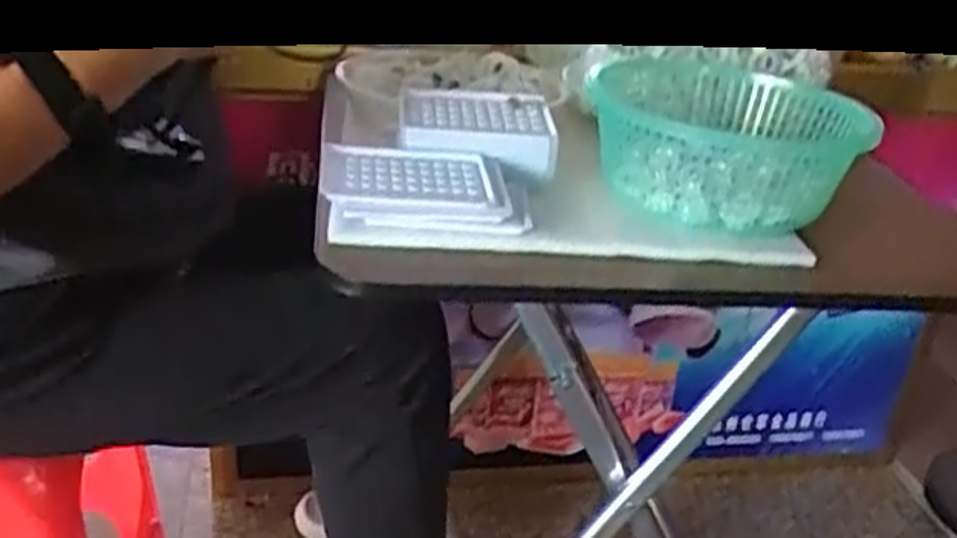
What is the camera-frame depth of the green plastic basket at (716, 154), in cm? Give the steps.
Edges: (583, 88), (883, 132)
True size across the line of sight ≈ 27.4 cm
Size in pixels = √((883 - 583)² + (132 - 88)²) = 303 px
Focal length ≈ 940 px
Depth = focal length · true size / size in pixels = 940 · 27.4 / 303 = 85.0 cm
